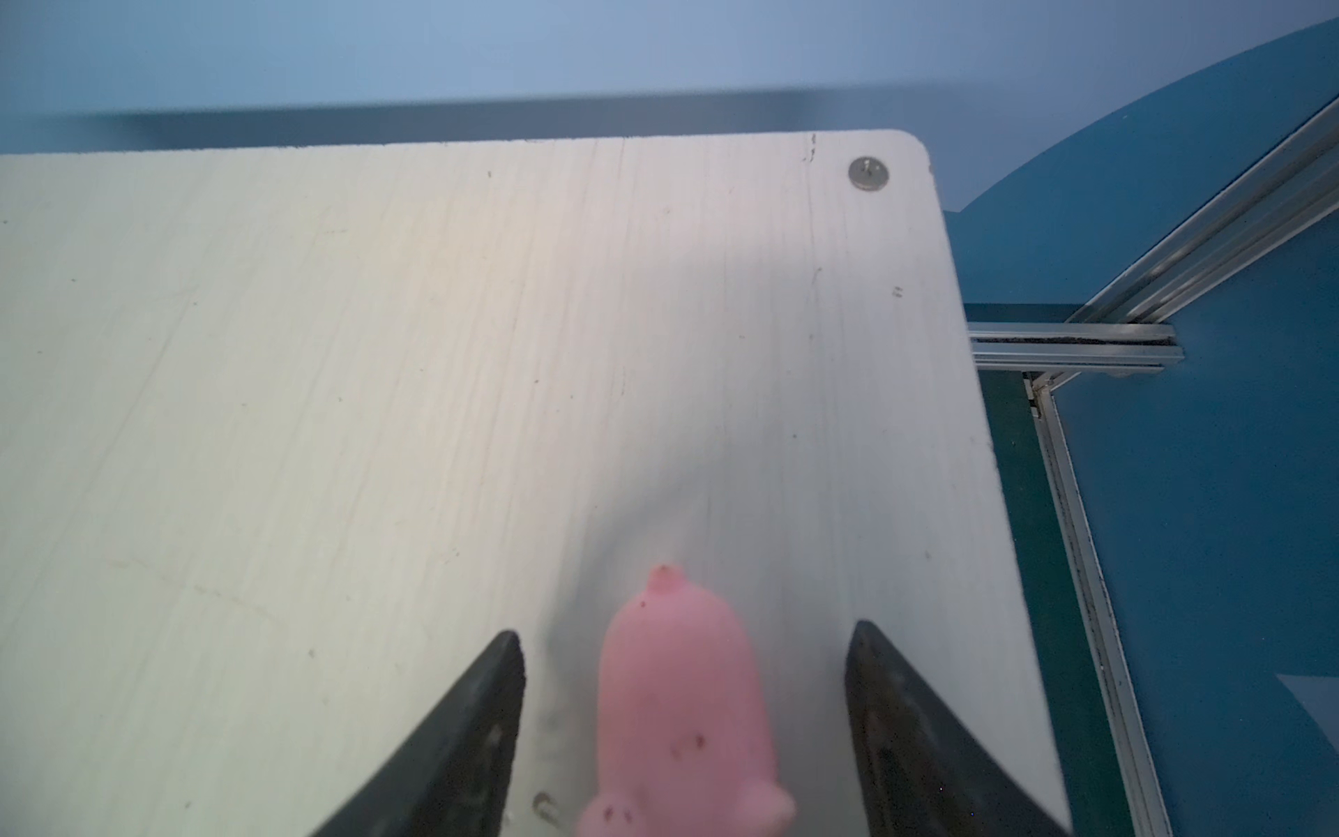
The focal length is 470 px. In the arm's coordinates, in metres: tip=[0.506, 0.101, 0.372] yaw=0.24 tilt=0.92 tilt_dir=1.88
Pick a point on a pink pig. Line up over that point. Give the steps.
Pink pig: at (689, 696)
Spot straight below the gripper: (667, 650)
Gap right in the image: about 0.005 m
Gap up in the image: about -0.005 m
Image right, in the arm's axes = (cos(yaw), sin(yaw)) = (cos(0.24), sin(0.24)) = (0.971, 0.238)
Image up, in the arm's axes = (-sin(yaw), cos(yaw)) = (-0.238, 0.971)
Move = gap right * image right + gap up * image up = 0.005 * (0.971, 0.238) + (-0.005) * (-0.238, 0.971) = (0.006, -0.004) m
Target = tip + move = (0.506, 0.101) + (0.006, -0.004) = (0.512, 0.097) m
Length of the move = sqrt(0.006^2 + (-0.004)^2) = 0.007 m
Already lined up (within 0.02 m)? 0.007 < 0.02, so yes
